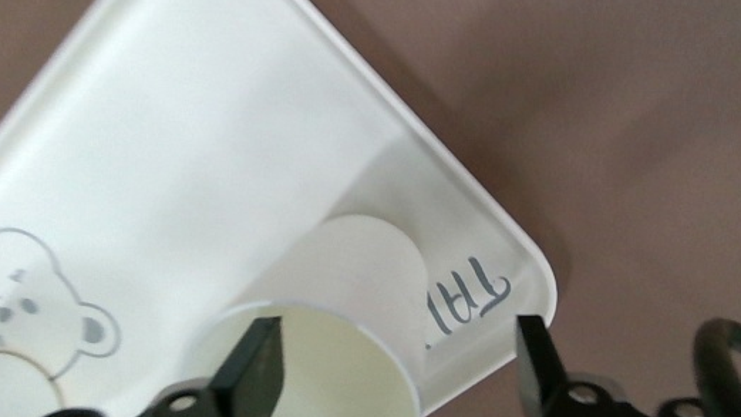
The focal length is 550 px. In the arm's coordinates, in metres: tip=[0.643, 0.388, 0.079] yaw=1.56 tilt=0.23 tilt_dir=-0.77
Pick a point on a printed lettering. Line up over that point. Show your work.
Printed lettering: at (468, 299)
Where the gripper would land: (397, 336)
Offset right in the picture: about 0.015 m
Offset up in the picture: about -0.032 m (measured parallel to the ground, though from here the point appears above the landing spot)
Picture right, in the arm's axes = (cos(yaw), sin(yaw)) = (cos(1.56), sin(1.56)) = (0.011, 1.000)
Picture up, in the arm's axes = (-sin(yaw), cos(yaw)) = (-1.000, 0.011)
Move = offset right * picture right + offset up * picture up = 0.015 * (0.011, 1.000) + (-0.032) * (-1.000, 0.011) = (0.032, 0.015) m
New position = tip + move = (0.643, 0.388) + (0.032, 0.015) = (0.675, 0.403) m
Length of the move = sqrt(0.032^2 + 0.015^2) = 0.035 m
Lined up to begin with (within 0.02 m)? 0.035 >= 0.02, so no
